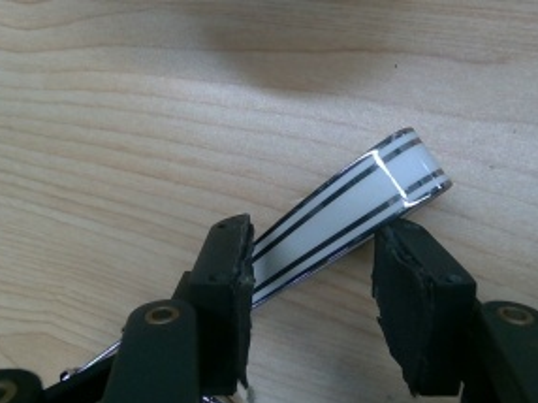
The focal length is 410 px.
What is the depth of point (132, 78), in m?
0.14
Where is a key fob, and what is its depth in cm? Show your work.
Location: (345, 200)
Endpoints: (318, 189), (353, 245)
Apparent size = sqrt((353 - 318)**2 + (245 - 189)**2) = 66 px
Physical size ~ 1.9 cm
Distance = focal length * physical size / apparent size = 410 * 1.9 / 66 = 11.8 cm
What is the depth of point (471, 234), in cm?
11.0
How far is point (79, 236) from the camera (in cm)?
14.4
